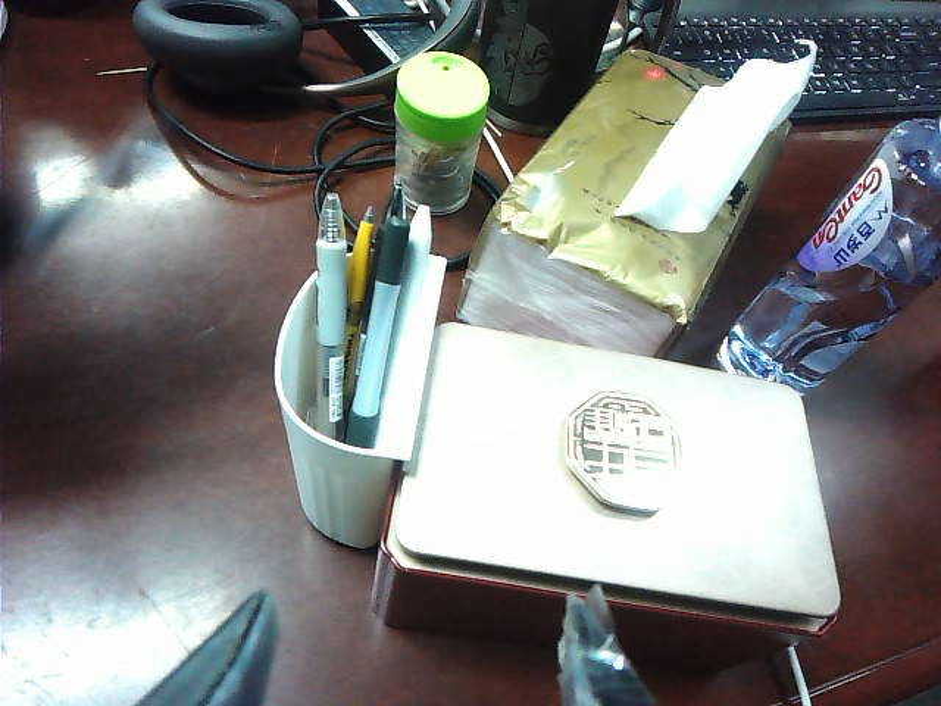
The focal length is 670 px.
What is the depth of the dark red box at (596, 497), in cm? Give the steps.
Physical span: about 15.2 cm
Edges: (400, 472), (825, 527)
Span in the image = sqrt((825 - 400)^2 + (527 - 472)^2) = 429 px
Depth = focal length * physical span / span in the image = 670 * 15.2 / 429 = 23.7 cm
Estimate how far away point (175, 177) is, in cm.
39.9
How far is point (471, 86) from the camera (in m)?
0.364
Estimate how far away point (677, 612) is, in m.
0.224
